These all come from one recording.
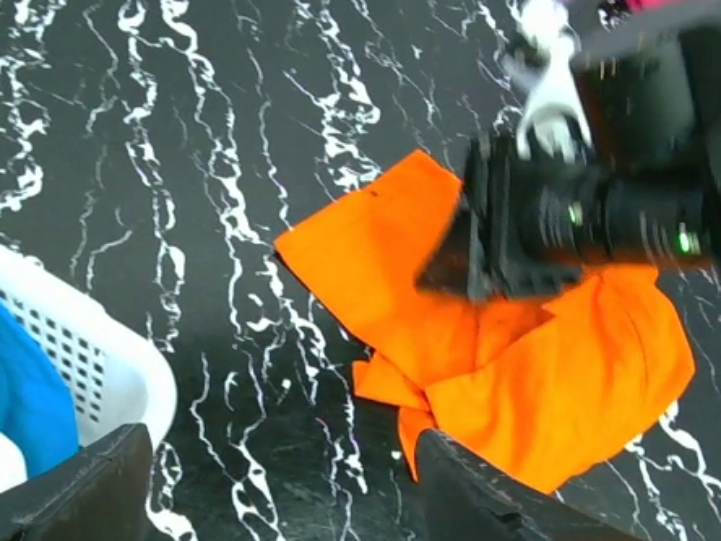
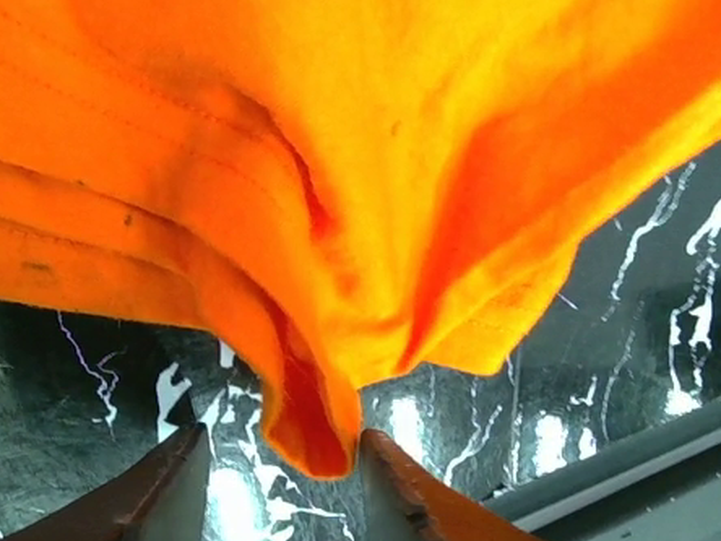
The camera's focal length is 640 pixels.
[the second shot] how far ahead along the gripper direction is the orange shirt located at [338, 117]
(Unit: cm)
1.9 cm
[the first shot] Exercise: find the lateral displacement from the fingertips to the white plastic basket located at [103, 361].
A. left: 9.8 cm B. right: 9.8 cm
A
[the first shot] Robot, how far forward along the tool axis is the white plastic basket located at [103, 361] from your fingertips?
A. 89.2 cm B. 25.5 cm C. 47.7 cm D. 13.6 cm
D
